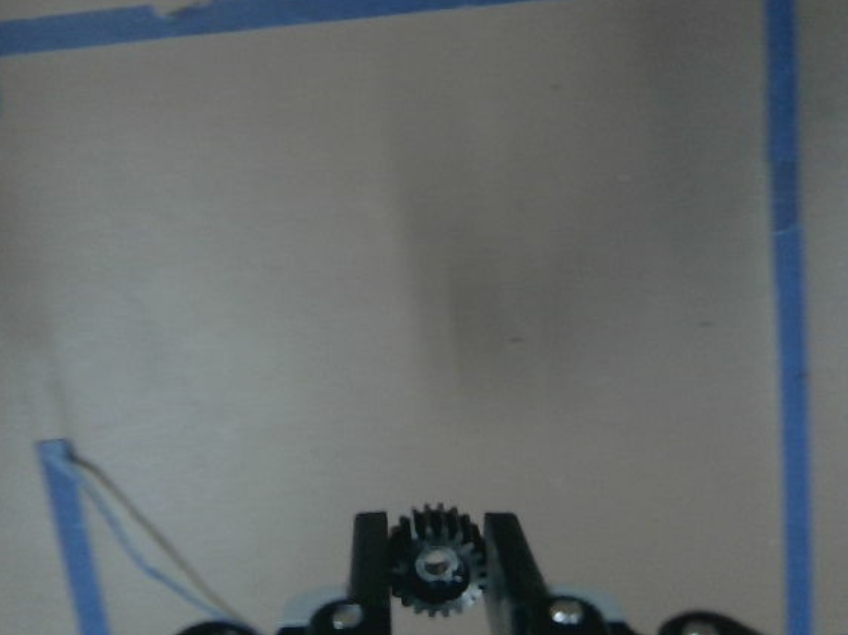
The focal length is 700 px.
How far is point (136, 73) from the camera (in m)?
0.211
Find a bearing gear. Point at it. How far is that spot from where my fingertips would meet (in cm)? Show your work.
Where the fingertips would meet: pixel (436, 562), depth: about 16.0 cm
Bearing gear: pixel (438, 572), depth: about 14.7 cm
Forward = object depth - fingertip depth = 14.7 - 16.0 = -1.3 cm
Right of the fingertips: about 0.0 cm
Down from the fingertips: about -0.3 cm
Straight-line distance = sqrt(forward^2 + right^2 + down^2) = sqrt((-1.3)^2 + 0.0^2 + (-0.3)^2) = 1.3 cm
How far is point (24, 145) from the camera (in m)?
0.212
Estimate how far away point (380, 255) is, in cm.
22.5
